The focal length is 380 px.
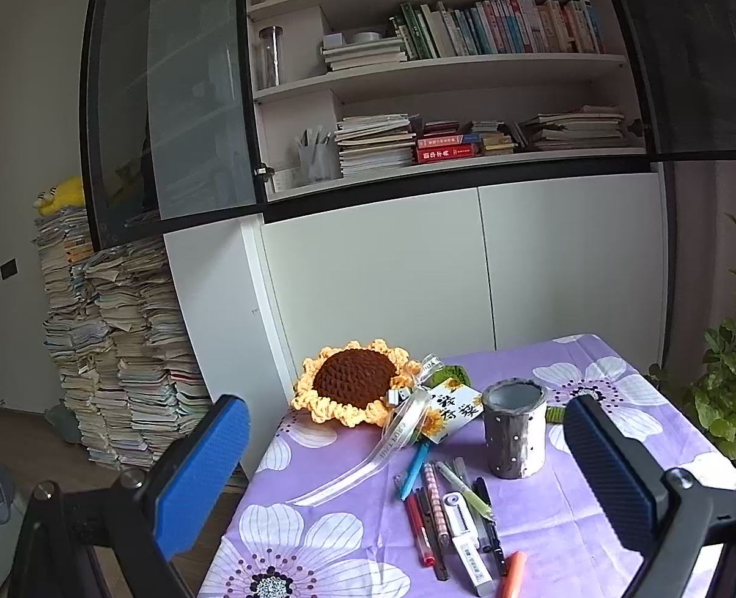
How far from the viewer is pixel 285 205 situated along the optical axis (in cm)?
87.3

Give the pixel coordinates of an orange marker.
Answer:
[512, 573]

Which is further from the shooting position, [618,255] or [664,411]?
[618,255]

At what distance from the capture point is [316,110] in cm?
86.3

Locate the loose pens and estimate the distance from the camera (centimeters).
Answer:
[434,494], 36.3 centimeters

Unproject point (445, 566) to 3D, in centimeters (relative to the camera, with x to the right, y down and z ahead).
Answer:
(6.3, 24.6, 27.4)

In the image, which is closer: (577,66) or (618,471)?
(618,471)

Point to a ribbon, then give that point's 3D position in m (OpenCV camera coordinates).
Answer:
[373, 454], at (0.004, 0.199, 0.454)

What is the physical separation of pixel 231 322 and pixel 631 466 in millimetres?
903

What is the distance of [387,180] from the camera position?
83.0 centimetres

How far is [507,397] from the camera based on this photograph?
0.382 meters

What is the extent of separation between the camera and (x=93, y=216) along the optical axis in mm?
380

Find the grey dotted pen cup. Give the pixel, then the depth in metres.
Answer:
(515, 430), 0.345 metres

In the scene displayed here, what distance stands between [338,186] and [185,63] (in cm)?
45.8

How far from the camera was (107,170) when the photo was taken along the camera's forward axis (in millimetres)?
406

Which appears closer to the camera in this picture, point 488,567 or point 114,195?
point 488,567

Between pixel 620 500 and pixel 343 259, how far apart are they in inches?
32.58

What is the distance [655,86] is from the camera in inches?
25.04

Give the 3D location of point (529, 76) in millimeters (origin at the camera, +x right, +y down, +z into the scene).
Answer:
(458, -657, 887)

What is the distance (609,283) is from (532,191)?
1.069 feet

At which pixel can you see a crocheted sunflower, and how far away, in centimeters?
[355,390], 53.6 centimeters

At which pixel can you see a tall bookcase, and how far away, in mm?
(441, 51), 844 mm

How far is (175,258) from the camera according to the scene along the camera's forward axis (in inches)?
33.33
